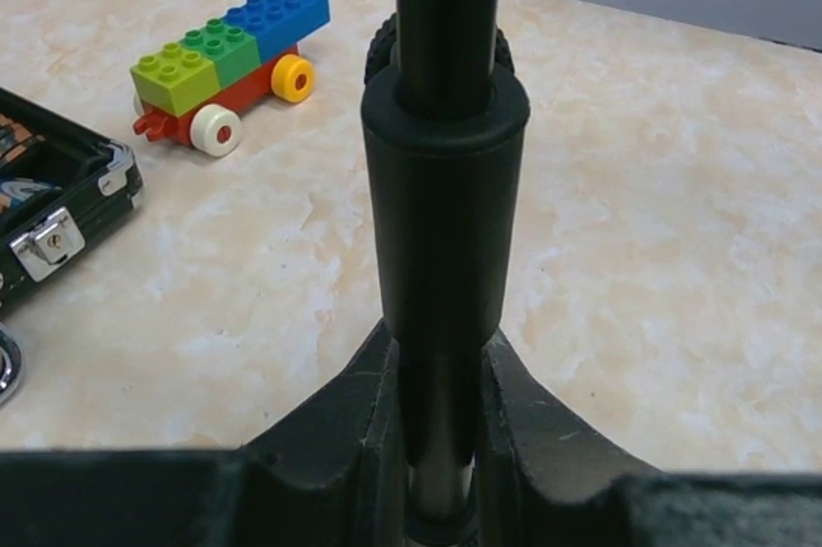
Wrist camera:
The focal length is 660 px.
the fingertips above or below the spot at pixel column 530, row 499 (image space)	above
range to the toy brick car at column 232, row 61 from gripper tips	27.7 cm
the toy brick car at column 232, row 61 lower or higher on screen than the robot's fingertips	higher
